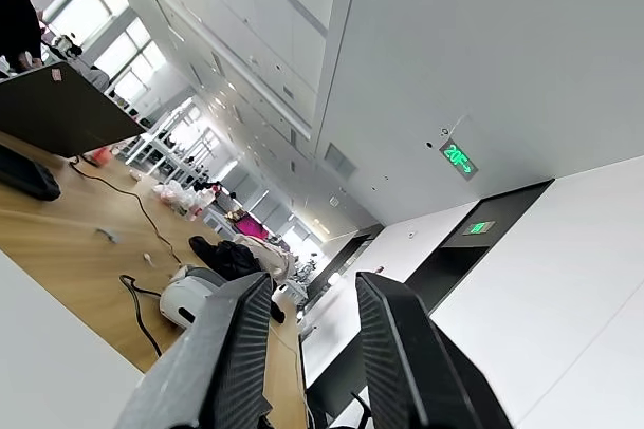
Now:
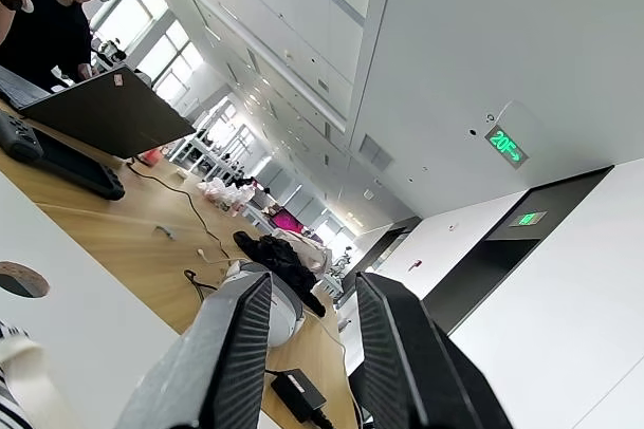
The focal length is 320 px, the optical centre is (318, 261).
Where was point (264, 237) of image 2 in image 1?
[223, 242]
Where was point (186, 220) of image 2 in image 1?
[134, 223]
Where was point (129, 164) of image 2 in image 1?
[72, 163]
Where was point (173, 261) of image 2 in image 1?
[113, 266]
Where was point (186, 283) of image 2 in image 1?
[122, 289]
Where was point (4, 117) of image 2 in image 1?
out of view
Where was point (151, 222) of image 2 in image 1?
[91, 225]
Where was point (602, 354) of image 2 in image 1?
[543, 354]
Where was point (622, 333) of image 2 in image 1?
[560, 334]
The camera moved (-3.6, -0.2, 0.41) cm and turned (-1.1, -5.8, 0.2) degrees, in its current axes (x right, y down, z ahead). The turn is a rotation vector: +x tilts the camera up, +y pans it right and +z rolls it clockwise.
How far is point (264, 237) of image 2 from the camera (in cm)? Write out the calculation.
Same point in image 1: (223, 242)
Lens distortion: small
Without the rotation = (223, 242) rotated by (1.1, 5.8, -0.2) degrees = (257, 237)
Shift in x = 257 - 264 = -7 px, too small to triangulate
Estimated depth ~ 142.2 cm
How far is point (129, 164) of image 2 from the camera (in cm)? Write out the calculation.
Same point in image 1: (72, 163)
Lens distortion: small
Without the rotation = (72, 163) rotated by (1.1, 5.8, -0.2) degrees = (118, 164)
Shift in x = 118 - 129 = -11 px
Pixels from centre = 118 - 318 = -200 px
Depth = (focal length * move right - pixels from centre * move ahead) / shift = (320 * (-3.6) - (-200) * 0.41) / (-11) = (-1152 - (-82)) / (-11) = -1070 / (-11) = 97.3 cm
